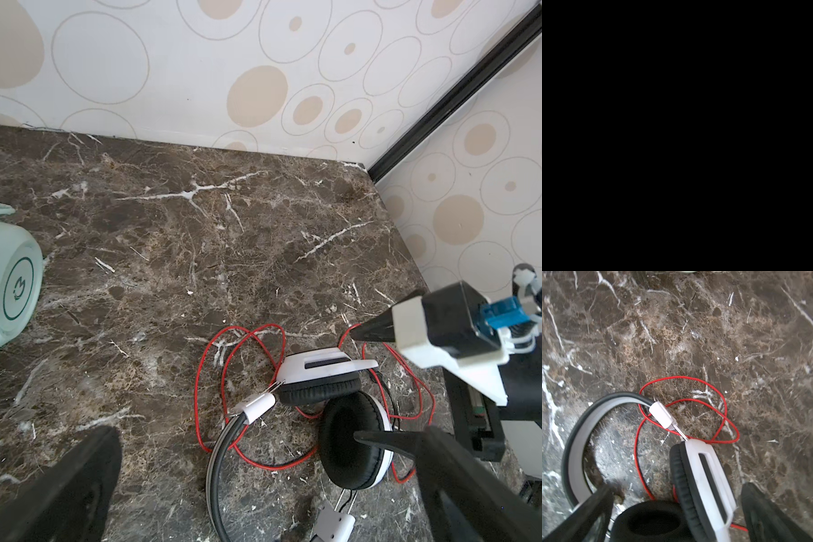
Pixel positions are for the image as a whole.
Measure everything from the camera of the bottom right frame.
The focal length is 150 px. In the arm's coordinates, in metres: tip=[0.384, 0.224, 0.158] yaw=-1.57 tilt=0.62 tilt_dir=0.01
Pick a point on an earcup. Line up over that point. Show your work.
Earcup: at (709, 482)
Spot straight below the gripper: (676, 468)
Offset right in the image ≈ 0.033 m
Offset up in the image ≈ -0.011 m
Image right, in the arm's axes = (cos(yaw), sin(yaw)) = (cos(-1.57), sin(-1.57)) = (0.001, -1.000)
Image up, in the arm's axes = (-sin(yaw), cos(yaw)) = (1.000, 0.001)
Move = offset right × image right + offset up × image up = 0.033 × (0.001, -1.000) + (-0.011) × (1.000, 0.001) = (-0.011, -0.033) m
New position = tip + move = (0.384, 0.224) + (-0.011, -0.033) = (0.373, 0.191) m
Length of the move = √((-0.011)² + (-0.033)²) = 0.035 m
Lined up already (within 0.02 m)? 0.035 ≥ 0.02, so no
